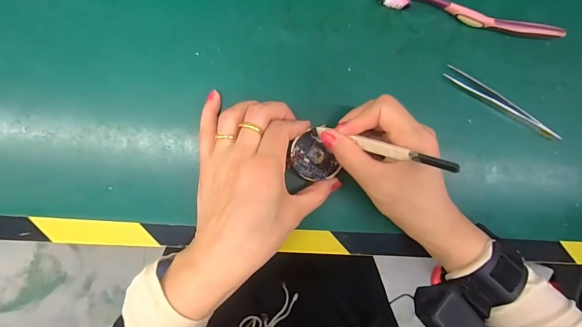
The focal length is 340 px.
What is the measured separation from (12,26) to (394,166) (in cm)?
29.4

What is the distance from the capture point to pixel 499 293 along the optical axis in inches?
9.72

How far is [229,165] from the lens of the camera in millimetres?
239

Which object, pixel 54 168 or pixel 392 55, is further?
pixel 392 55

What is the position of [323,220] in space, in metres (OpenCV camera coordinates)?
(0.029, 0.050, 0.300)

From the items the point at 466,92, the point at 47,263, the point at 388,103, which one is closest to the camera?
the point at 388,103

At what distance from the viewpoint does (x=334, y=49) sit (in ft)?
0.94

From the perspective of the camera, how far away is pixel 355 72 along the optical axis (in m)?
0.29

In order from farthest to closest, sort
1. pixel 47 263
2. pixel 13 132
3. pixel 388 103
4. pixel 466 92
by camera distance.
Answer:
pixel 47 263, pixel 466 92, pixel 13 132, pixel 388 103

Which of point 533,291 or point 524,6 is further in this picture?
point 524,6

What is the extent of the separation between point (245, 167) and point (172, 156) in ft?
0.25

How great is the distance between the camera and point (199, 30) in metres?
0.28

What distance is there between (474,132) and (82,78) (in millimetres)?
326

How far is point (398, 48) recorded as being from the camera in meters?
0.29

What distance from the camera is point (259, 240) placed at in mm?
230

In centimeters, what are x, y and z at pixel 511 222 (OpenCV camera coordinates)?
(20.7, 5.5, 31.0)

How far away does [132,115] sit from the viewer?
26.6 centimetres

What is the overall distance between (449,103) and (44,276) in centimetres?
110.6

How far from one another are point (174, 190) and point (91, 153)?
6.6 cm

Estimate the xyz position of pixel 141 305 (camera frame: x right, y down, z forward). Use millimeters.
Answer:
(-102, 98, 240)

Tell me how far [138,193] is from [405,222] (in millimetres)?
205

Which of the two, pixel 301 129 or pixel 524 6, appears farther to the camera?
pixel 524 6

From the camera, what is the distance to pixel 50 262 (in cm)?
95.9
